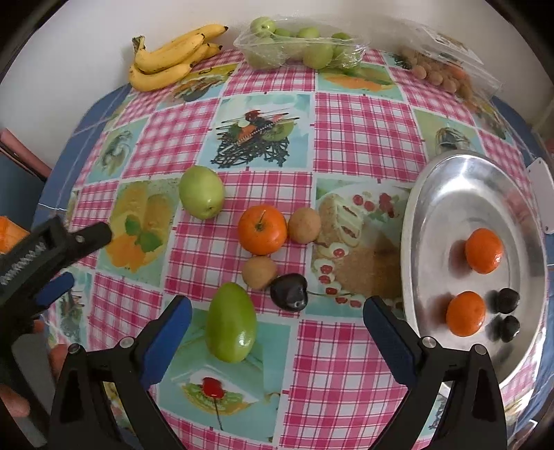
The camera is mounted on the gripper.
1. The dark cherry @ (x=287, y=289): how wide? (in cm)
I'd put it at 2.5 centimeters.
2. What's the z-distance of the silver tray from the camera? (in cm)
15.1 centimeters, roughly.
